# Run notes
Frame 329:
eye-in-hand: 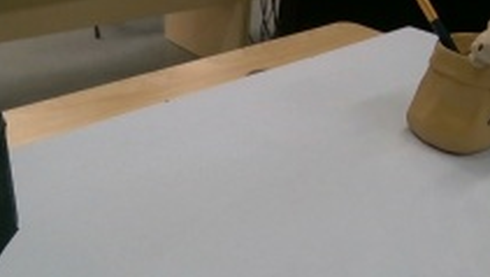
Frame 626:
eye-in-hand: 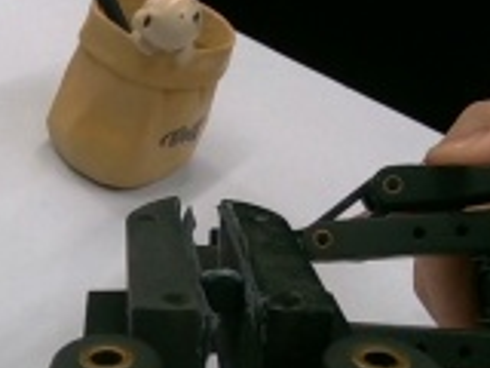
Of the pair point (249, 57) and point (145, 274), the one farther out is point (249, 57).
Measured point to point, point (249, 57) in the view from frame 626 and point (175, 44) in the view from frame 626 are 9in apart.
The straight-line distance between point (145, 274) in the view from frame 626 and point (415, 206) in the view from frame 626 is 4in.
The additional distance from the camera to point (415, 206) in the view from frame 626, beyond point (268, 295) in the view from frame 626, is 4in.
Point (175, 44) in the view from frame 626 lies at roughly 12in from the camera.
